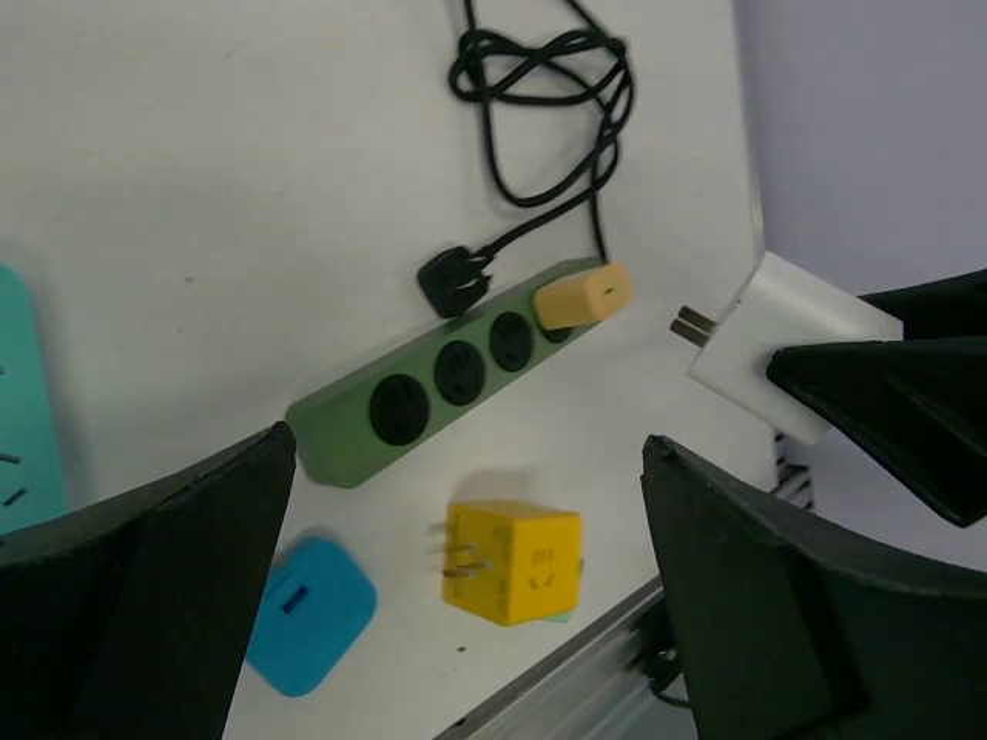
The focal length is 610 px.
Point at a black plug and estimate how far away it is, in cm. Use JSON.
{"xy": [454, 281], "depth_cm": 35.2}
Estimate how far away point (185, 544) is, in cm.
9.7
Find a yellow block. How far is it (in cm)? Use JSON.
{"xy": [512, 548], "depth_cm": 33.0}
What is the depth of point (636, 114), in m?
0.52
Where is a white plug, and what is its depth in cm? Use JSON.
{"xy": [787, 307], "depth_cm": 21.2}
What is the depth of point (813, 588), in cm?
7.0
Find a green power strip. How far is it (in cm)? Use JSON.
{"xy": [358, 424], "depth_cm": 29.7}
